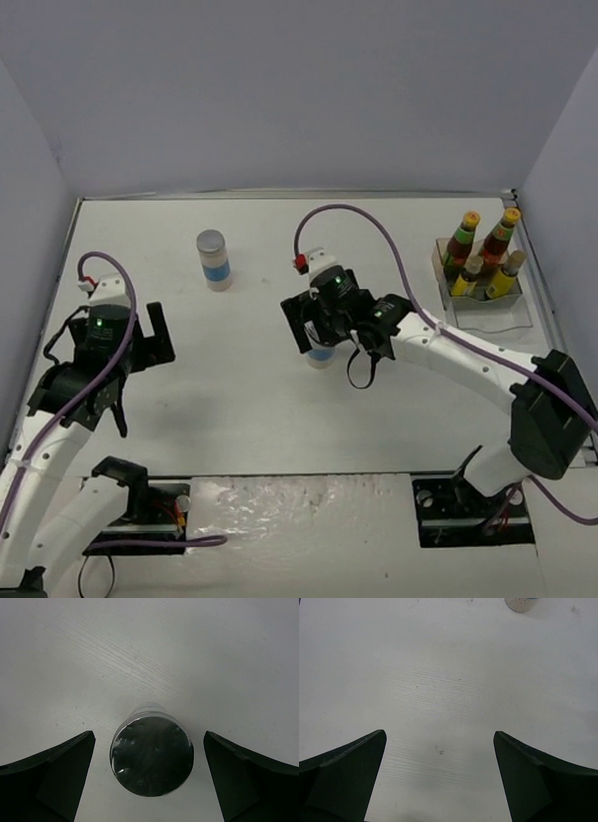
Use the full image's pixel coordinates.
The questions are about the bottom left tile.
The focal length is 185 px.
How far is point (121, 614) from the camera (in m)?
0.257
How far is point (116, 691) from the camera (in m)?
0.264
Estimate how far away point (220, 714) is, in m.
0.267
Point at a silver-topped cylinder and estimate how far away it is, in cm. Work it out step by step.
Position in the image: (152, 756)
Opposite edges: (151, 711), (151, 796)
Span in the image = 796 - 711 = 85 px
Real span: about 5.7 cm
Distance from the camera = focal length * real span / span in the image = 185 * 5.7 / 85 = 12.4 cm
